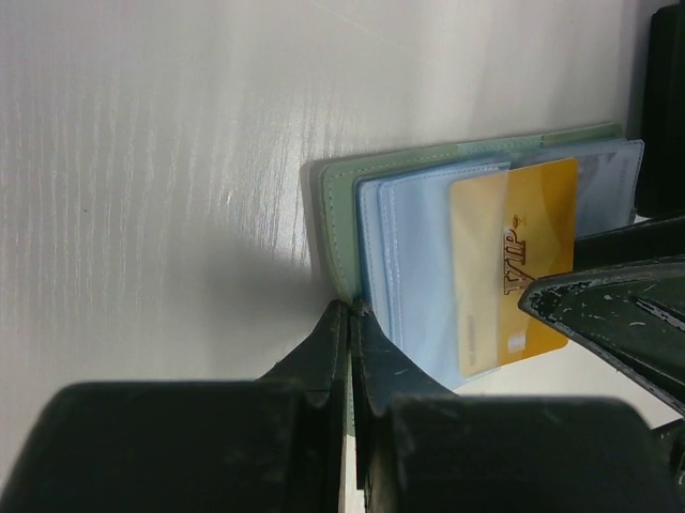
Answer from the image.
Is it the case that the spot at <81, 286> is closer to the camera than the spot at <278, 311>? yep
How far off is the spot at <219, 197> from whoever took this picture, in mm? Approximately 121 mm.
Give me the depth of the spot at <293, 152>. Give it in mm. Close to 128 mm.
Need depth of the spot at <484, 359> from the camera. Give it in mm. 175 mm or so.
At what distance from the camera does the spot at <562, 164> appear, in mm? The spot at <562, 164> sits about 159 mm away.
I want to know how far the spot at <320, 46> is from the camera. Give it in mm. Maybe 123 mm.
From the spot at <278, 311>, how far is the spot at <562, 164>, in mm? Approximately 120 mm.
